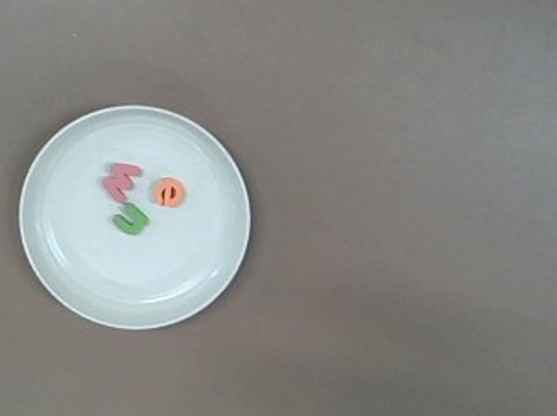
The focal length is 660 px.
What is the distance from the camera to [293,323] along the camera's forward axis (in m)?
0.622

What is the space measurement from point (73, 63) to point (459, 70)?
0.339 m

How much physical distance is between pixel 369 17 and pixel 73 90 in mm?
265

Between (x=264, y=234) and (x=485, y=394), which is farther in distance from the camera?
(x=485, y=394)

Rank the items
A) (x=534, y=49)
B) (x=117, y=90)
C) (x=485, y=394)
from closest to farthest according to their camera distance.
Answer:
(x=117, y=90), (x=534, y=49), (x=485, y=394)

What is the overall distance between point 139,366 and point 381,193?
0.278 metres

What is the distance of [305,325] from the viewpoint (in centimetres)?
62.3

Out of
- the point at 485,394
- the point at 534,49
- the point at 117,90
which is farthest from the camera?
the point at 485,394

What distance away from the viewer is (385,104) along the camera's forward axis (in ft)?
1.948

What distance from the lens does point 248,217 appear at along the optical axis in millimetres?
575

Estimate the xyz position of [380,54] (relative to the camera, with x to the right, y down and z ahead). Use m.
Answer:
(0.088, -0.134, 0.585)

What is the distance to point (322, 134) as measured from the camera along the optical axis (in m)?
0.592

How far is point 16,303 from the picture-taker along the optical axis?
58.7 cm

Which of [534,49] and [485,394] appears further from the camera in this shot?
[485,394]

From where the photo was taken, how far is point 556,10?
0.597 m

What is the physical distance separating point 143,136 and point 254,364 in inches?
9.45

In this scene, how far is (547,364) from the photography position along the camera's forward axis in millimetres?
660

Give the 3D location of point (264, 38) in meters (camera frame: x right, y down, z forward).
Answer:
(-0.013, -0.147, 0.570)

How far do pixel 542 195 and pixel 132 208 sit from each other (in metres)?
0.377

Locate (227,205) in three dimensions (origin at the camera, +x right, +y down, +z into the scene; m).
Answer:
(-0.046, -0.002, 0.583)

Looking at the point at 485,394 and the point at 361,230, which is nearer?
the point at 361,230

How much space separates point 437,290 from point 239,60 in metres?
0.283

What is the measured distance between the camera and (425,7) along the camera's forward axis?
0.582 meters
